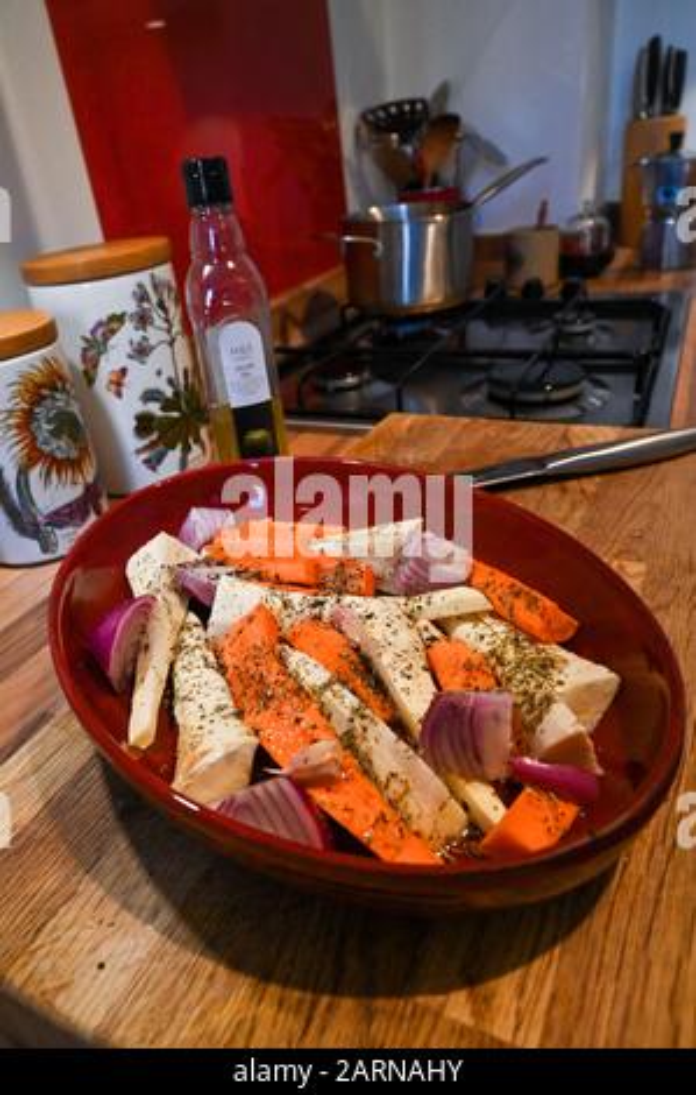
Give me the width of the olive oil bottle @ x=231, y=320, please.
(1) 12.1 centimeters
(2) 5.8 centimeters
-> 2
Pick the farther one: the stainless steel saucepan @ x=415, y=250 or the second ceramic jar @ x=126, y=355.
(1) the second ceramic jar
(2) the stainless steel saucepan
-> 2
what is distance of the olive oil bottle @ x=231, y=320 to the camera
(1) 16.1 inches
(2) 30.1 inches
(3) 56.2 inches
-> 2
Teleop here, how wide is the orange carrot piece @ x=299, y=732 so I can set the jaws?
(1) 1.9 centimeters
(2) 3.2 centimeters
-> 2
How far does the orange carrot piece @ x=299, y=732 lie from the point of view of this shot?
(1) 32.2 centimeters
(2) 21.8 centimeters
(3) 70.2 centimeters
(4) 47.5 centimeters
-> 4
